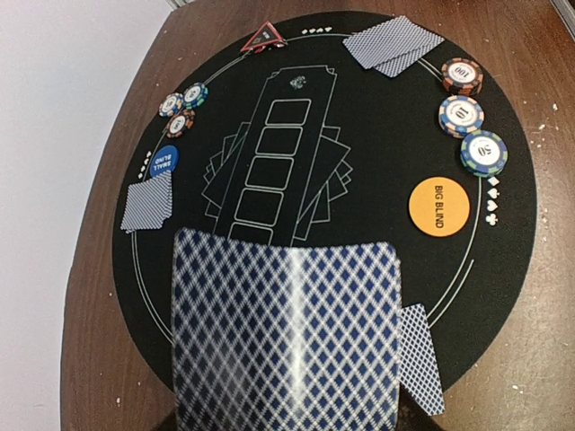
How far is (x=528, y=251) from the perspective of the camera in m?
0.182

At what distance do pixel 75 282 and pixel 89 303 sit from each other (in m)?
0.060

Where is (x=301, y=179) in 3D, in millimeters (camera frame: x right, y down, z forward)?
(5, -41, 273)

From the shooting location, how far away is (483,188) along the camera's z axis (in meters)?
0.208

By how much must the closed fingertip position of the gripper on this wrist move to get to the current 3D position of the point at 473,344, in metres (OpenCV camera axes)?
(0.127, 0.034, 0.089)

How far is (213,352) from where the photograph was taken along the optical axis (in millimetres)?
60

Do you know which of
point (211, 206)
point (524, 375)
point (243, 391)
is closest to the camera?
point (243, 391)

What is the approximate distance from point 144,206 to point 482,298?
0.372 m

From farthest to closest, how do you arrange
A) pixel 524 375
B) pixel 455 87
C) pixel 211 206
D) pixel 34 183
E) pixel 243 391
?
pixel 34 183 → pixel 211 206 → pixel 455 87 → pixel 524 375 → pixel 243 391

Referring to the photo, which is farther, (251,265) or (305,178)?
(305,178)

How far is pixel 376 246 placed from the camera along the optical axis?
2.97 inches

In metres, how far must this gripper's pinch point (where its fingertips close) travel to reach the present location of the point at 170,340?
0.237

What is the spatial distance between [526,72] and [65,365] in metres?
0.717

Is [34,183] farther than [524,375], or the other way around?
[34,183]

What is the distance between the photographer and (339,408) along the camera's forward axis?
63 millimetres

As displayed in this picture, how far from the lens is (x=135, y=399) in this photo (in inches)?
10.98

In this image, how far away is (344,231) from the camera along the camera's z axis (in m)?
0.243

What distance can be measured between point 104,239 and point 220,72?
0.935 ft

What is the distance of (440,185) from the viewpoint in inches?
8.70

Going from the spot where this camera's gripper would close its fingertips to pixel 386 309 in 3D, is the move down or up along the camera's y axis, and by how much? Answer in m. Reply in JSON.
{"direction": "up", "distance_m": 0.032}

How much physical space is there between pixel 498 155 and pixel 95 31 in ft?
2.117

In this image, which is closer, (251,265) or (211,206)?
(251,265)

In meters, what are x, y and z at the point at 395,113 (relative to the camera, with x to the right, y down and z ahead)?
(0.092, -0.102, 0.256)

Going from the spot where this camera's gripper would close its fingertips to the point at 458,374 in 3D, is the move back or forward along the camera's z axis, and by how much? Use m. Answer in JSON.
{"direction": "forward", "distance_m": 0.086}

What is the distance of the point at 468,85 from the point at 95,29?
606mm

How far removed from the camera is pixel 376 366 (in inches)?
2.56

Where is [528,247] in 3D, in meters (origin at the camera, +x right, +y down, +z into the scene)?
(0.177, 0.017, 0.183)
